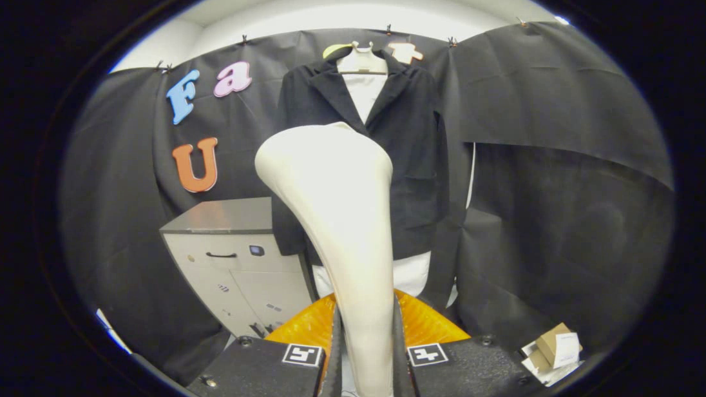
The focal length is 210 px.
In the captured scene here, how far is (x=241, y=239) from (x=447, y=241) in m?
0.94

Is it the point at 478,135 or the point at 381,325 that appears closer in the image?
the point at 381,325

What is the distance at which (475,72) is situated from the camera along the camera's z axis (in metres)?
0.63

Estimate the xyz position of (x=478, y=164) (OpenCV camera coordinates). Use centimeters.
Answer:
(57.0, -19.0, 81.3)

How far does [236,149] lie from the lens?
767 mm

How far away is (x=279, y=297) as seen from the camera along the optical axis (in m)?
0.59

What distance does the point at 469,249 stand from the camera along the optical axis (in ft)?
3.13

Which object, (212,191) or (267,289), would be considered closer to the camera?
(267,289)

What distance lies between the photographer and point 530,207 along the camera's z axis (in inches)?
21.81

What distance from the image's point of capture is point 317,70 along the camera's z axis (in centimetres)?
32.2

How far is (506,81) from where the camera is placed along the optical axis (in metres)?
0.49

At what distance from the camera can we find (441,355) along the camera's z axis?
5.0 centimetres

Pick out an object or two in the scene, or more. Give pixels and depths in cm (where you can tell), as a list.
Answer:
- grey cabinet (236, 264): 54.4 cm
- dark jacket (413, 142)
- cream garment steamer (339, 225)
- white shirt (364, 93)

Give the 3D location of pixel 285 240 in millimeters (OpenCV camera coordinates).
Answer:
(-138, 96, 399)

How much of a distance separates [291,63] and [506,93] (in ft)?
2.88

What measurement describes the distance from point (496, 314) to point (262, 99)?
5.120 ft

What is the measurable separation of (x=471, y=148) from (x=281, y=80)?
0.92 metres

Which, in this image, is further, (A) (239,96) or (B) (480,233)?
(B) (480,233)
